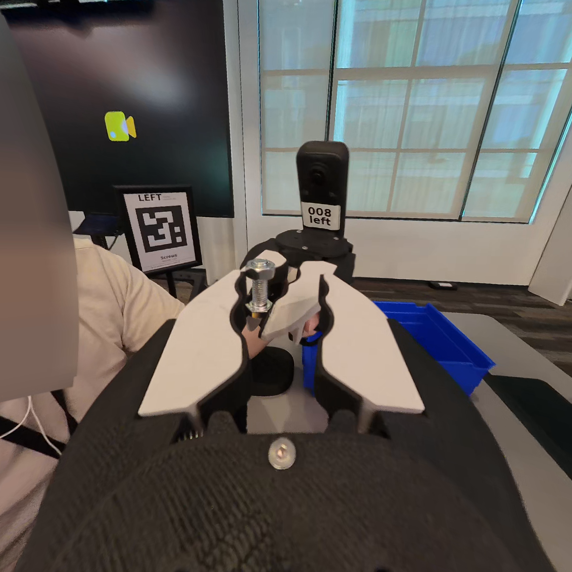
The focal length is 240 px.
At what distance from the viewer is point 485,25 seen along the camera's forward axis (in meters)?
2.12

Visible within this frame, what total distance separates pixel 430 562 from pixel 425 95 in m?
3.28

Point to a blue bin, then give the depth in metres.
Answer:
(433, 337), 0.522 metres

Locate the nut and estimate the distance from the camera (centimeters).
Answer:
(261, 269), 13.8 centimeters

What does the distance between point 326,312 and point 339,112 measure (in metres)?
3.02

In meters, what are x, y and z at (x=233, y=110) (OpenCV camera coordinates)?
(-0.509, -1.704, 2.325)

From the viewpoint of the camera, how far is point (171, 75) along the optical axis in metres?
1.19

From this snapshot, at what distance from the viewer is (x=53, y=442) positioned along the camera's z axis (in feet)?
0.93

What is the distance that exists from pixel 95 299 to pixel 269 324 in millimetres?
337

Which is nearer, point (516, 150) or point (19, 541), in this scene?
point (19, 541)

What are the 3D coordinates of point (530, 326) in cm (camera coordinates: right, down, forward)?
(211.3, 34.6, 207.2)

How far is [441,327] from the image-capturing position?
50.3 centimetres

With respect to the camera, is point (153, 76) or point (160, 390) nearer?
point (160, 390)

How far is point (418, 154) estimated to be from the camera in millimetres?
2530

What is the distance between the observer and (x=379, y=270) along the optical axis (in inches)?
115.03

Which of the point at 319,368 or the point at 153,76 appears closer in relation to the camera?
the point at 319,368

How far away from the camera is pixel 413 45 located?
2222mm

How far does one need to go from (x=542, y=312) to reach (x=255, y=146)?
3.33 m

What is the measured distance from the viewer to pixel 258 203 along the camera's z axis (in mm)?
2806
